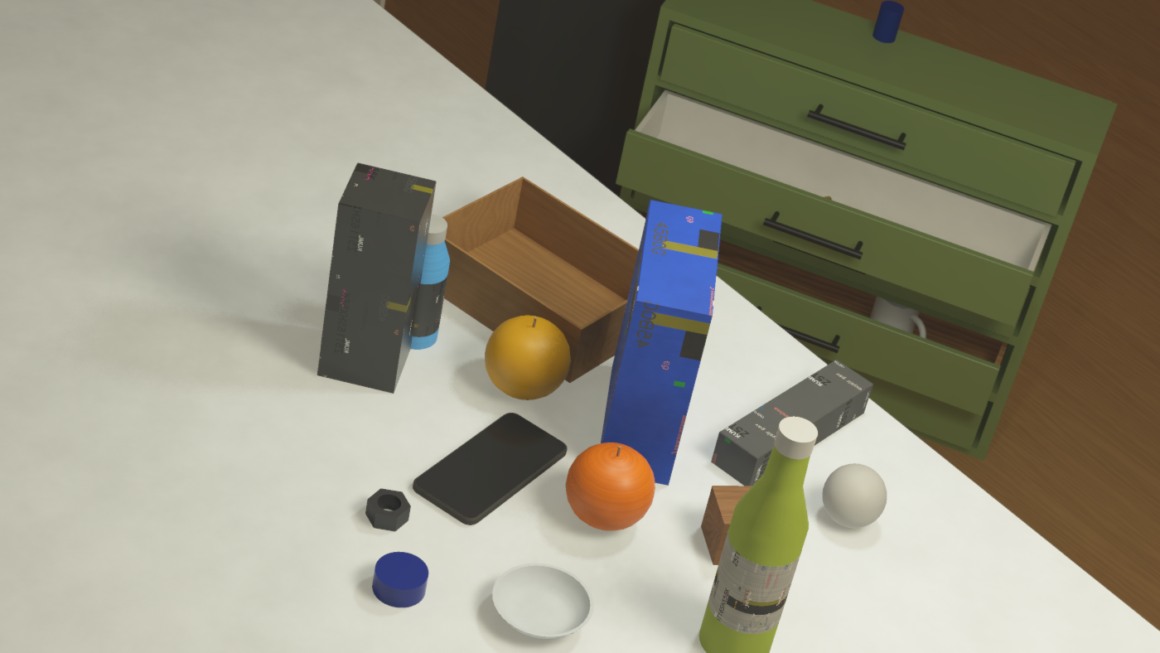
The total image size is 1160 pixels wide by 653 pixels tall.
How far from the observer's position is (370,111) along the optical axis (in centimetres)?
233.9

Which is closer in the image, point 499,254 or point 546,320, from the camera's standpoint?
point 546,320

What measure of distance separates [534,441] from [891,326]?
1.49m

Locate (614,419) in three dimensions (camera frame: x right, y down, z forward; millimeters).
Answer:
(30, 81, 1900)

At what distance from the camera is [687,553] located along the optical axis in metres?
1.87

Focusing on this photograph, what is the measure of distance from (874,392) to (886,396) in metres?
0.02

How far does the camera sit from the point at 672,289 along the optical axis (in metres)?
1.84

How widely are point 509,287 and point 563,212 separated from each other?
0.491ft

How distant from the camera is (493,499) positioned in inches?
73.79

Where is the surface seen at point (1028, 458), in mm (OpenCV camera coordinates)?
(704, 207, 3430)

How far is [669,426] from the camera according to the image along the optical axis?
6.228 ft

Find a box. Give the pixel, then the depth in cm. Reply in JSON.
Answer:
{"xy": [375, 277], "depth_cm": 190.1}

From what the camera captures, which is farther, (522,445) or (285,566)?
(522,445)

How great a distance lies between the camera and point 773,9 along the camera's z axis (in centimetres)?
324.0

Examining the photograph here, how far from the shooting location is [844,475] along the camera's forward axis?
190.9 centimetres

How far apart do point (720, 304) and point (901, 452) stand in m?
0.25

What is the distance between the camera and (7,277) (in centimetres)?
201.4

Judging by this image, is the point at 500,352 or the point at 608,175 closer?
the point at 500,352
